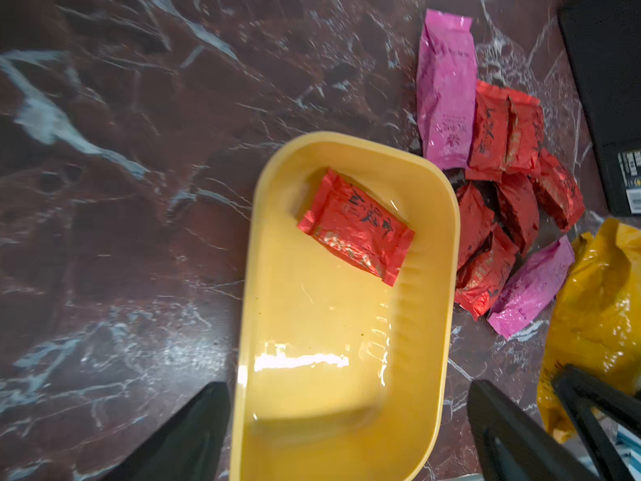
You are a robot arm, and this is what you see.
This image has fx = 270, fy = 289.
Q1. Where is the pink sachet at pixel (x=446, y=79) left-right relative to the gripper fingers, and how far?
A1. Close to 9.4 centimetres to the right.

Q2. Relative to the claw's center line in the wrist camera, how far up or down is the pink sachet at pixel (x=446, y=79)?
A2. Around 10.0 centimetres up, I think.

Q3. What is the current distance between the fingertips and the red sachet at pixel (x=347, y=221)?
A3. About 13.7 centimetres from the red sachet at pixel (x=347, y=221).

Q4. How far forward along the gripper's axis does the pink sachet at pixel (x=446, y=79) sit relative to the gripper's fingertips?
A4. 22.9 centimetres forward.

